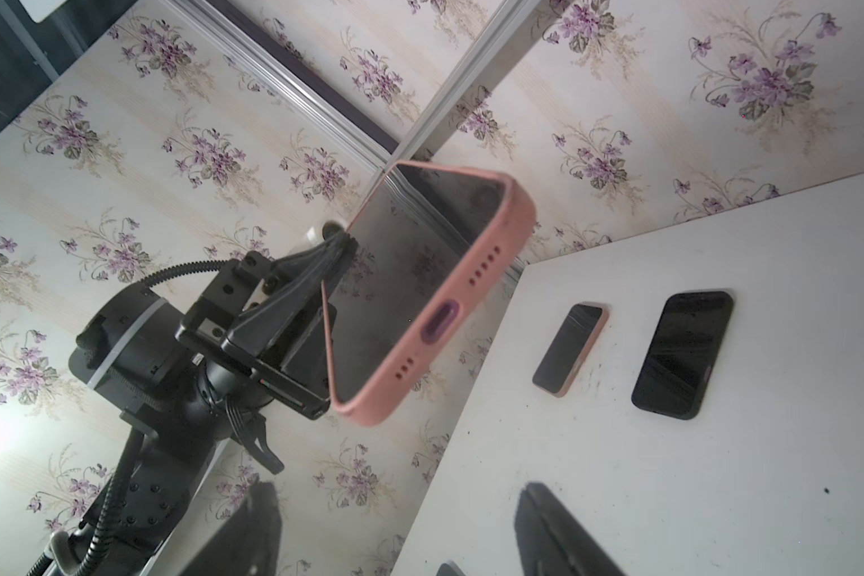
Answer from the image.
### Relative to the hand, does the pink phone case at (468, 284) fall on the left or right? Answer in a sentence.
The side of the gripper that the pink phone case at (468, 284) is on is the right.

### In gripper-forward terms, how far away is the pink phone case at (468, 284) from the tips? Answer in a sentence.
Looking down the gripper's axis, the fingertips are behind the pink phone case at (468, 284) by 0.018 meters.

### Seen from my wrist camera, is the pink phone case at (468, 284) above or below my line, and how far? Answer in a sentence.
To line the gripper up with the pink phone case at (468, 284) in its own frame, it must move 0.047 meters up.

